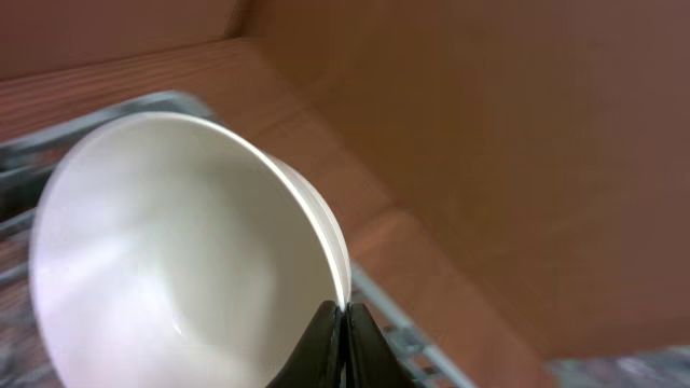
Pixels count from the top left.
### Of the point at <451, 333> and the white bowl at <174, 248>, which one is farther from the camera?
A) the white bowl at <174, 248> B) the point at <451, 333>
B

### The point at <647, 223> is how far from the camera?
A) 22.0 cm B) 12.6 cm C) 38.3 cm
C

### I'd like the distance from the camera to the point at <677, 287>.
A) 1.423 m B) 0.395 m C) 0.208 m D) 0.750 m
B

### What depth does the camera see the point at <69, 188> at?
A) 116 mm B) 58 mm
A

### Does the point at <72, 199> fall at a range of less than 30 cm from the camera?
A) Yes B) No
A

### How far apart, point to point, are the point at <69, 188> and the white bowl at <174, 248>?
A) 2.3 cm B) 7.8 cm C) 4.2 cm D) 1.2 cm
C

